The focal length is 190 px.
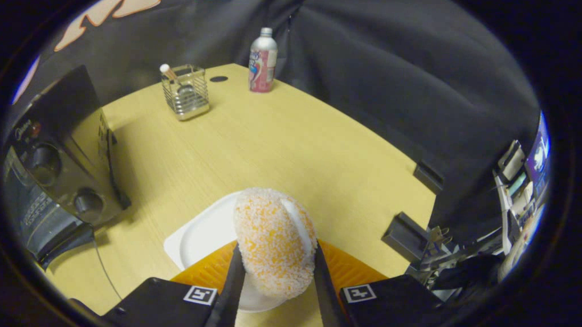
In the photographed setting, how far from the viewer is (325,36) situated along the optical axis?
606 millimetres

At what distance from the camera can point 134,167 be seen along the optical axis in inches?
8.48

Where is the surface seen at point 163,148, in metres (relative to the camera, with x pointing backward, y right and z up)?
(-0.254, -0.208, 0.030)

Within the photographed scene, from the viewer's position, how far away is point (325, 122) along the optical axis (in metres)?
0.378

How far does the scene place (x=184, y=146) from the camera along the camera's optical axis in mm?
264

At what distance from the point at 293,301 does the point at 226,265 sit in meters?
0.117

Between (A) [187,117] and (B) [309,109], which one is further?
(B) [309,109]

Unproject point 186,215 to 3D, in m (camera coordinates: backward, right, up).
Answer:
(-0.188, -0.124, -0.070)

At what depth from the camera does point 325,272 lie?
88 mm

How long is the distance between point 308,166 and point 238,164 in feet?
0.342

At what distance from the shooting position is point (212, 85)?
44.0 centimetres

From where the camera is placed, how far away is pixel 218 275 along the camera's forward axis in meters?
0.080

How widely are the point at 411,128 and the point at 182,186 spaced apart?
0.725 meters

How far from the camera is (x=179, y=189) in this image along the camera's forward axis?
210 mm

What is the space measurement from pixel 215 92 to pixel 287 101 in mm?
185

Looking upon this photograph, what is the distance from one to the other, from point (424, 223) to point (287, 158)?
0.898 ft

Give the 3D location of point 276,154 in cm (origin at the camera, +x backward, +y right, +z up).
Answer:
(-28.8, -2.2, 1.6)

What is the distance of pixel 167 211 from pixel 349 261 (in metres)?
0.207

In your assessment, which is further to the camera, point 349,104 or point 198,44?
point 349,104

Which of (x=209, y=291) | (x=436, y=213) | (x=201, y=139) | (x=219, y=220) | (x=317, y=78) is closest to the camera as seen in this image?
(x=209, y=291)

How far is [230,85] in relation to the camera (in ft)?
1.471

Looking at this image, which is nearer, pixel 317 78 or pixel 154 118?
pixel 154 118

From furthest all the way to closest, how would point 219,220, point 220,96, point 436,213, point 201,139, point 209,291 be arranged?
point 436,213 > point 220,96 > point 201,139 > point 219,220 > point 209,291
